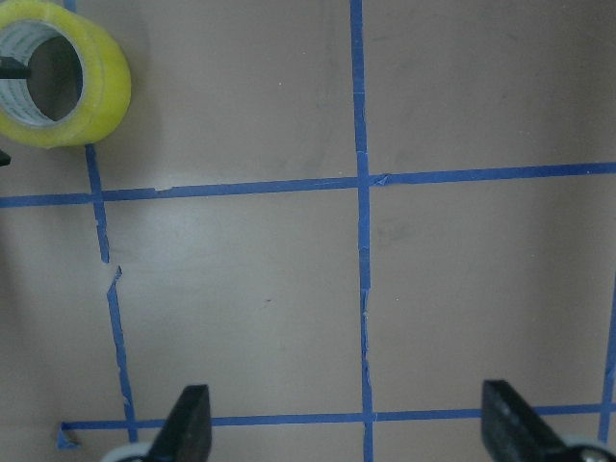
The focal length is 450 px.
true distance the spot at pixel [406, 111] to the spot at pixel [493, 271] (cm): 16.8
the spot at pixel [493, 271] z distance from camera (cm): 41.5
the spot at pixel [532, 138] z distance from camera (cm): 38.8
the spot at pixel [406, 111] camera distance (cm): 38.6
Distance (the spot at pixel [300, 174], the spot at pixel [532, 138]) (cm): 20.5
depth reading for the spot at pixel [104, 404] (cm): 45.3
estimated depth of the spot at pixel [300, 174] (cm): 40.0
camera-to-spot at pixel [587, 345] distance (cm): 42.8
